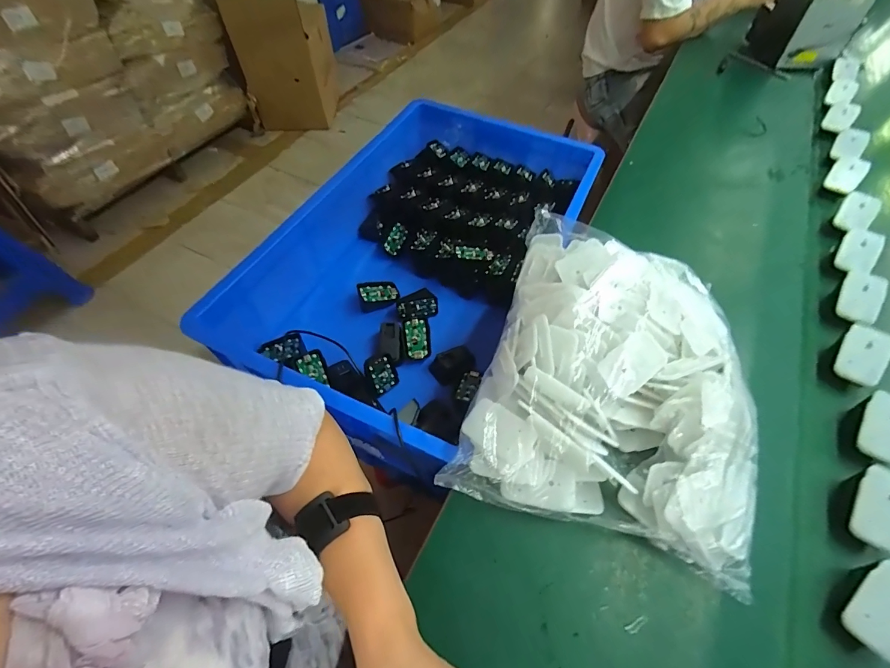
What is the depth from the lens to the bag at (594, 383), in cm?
44.1
